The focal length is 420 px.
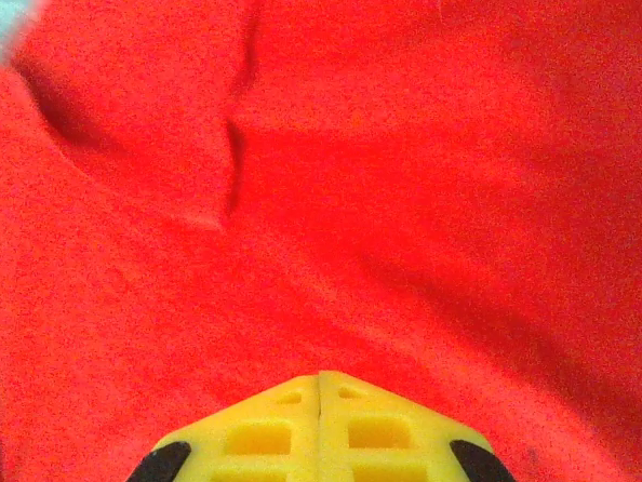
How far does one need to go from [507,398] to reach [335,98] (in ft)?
0.436

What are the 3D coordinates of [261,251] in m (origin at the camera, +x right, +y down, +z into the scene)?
(-0.027, 0.005, 0.189)

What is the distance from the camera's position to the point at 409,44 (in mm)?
165

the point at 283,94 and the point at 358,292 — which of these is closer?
the point at 358,292

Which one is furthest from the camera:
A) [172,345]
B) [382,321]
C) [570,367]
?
[172,345]

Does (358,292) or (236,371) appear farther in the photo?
(236,371)

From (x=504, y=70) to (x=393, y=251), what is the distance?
7.6cm

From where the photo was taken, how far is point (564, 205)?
0.141 metres

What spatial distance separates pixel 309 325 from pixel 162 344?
8.9 cm

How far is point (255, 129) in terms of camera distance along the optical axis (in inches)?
7.72

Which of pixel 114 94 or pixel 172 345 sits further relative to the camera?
pixel 114 94

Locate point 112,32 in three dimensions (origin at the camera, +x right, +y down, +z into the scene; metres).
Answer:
(-0.126, -0.126, 0.250)

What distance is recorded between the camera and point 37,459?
0.816 feet

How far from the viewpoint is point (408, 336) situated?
0.536 feet

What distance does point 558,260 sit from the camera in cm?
14.2

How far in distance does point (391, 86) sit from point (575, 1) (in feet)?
0.216

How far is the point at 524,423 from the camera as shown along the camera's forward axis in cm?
14.4

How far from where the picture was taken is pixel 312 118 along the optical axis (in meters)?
0.182

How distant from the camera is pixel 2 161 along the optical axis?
0.291 metres

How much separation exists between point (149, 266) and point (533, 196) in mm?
184

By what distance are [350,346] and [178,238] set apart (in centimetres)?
10.3

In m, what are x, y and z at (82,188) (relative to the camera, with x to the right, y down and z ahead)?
(-0.142, -0.031, 0.247)

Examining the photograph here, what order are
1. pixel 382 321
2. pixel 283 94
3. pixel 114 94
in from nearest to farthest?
1. pixel 382 321
2. pixel 283 94
3. pixel 114 94
